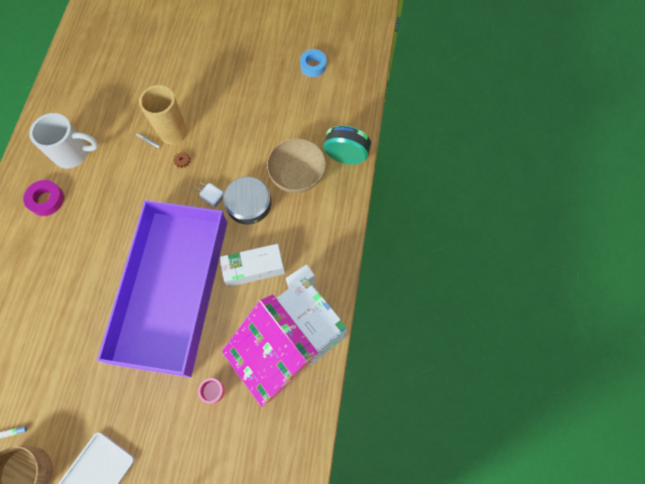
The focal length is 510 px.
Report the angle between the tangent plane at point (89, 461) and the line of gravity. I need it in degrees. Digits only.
90
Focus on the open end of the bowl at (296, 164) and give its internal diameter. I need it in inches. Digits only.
4.0
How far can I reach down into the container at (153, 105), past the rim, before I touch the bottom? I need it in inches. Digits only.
4.0
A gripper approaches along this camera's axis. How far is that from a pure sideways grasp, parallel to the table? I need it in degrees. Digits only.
70
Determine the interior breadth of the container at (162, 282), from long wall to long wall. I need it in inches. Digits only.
5.2
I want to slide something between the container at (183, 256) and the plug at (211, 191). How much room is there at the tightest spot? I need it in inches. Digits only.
1.0
